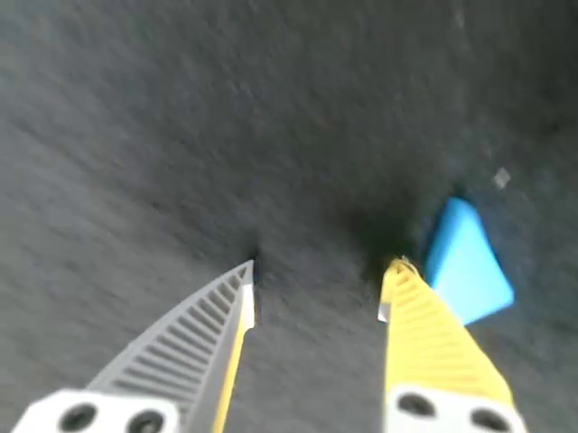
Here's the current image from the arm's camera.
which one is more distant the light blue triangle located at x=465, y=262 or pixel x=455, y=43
The light blue triangle located at x=465, y=262
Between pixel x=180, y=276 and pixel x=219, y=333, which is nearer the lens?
Pixel x=219, y=333
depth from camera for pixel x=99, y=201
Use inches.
4.4 in
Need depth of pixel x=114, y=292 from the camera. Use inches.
4.9 in
